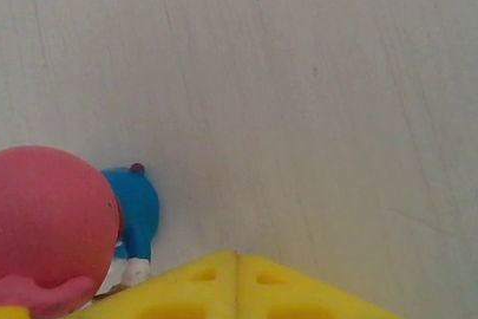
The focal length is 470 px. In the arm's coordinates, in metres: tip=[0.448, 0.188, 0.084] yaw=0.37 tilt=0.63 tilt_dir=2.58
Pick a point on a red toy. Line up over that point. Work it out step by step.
Red toy: pixel (27, 228)
Going straight down, the gripper lands at: (243, 271)
Error right in the image ≈ -0.018 m
Error up in the image ≈ 0.014 m
Image right, in the arm's axes = (cos(yaw), sin(yaw)) = (cos(0.37), sin(0.37)) = (0.932, 0.362)
Image up, in the arm's axes = (-sin(yaw), cos(yaw)) = (-0.362, 0.932)
Move = error right · image right + error up · image up = -0.018 · (0.932, 0.362) + 0.014 · (-0.362, 0.932) = (-0.022, 0.007) m
New position = tip + move = (0.448, 0.188) + (-0.022, 0.007) = (0.426, 0.195) m
Length of the move = √((-0.022)² + 0.007²) = 0.023 m
Lined up before the move (within 0.02 m)? 0.023 ≥ 0.02, so no
